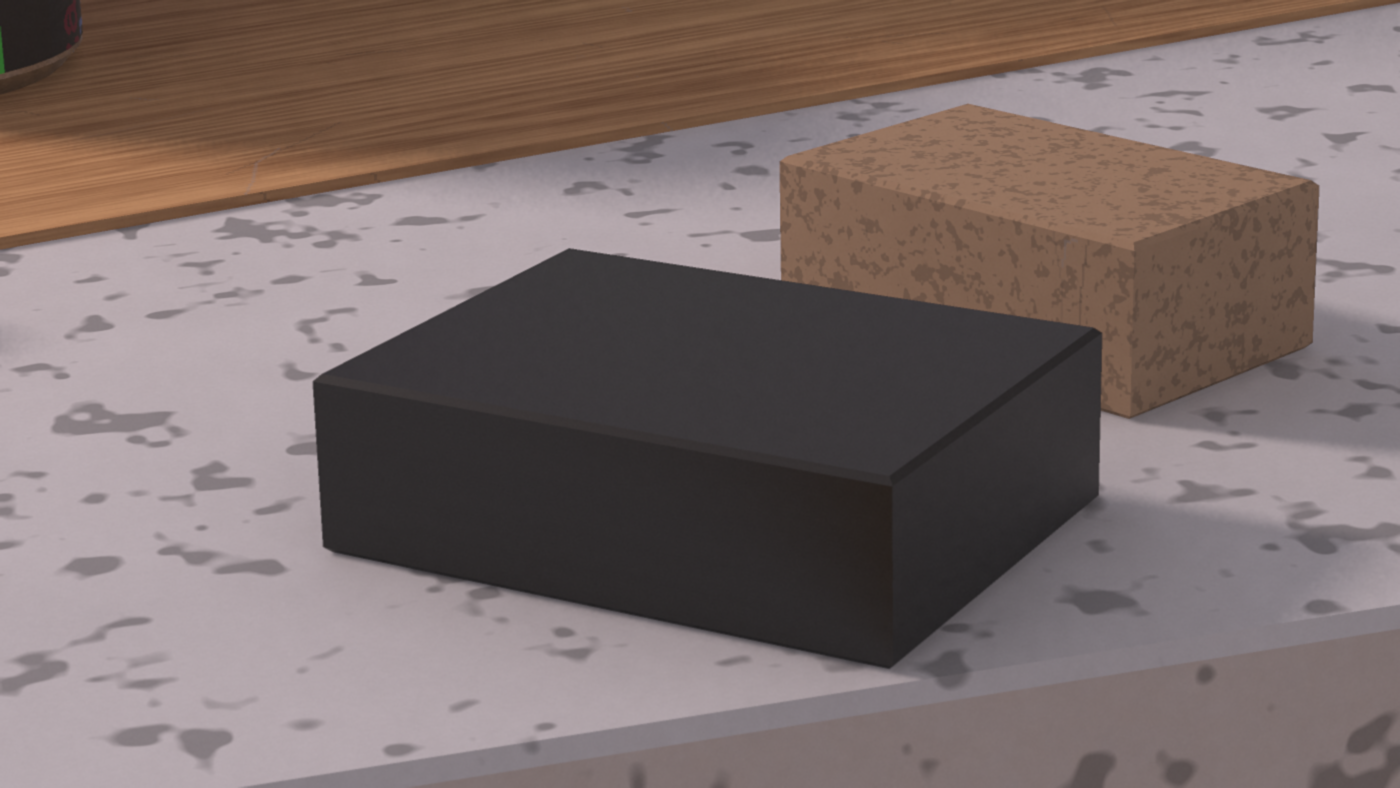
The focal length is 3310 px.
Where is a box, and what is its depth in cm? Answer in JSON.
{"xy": [714, 449], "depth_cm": 36.1}
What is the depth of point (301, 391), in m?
0.448
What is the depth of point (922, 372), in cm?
38.3
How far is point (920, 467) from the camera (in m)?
0.356
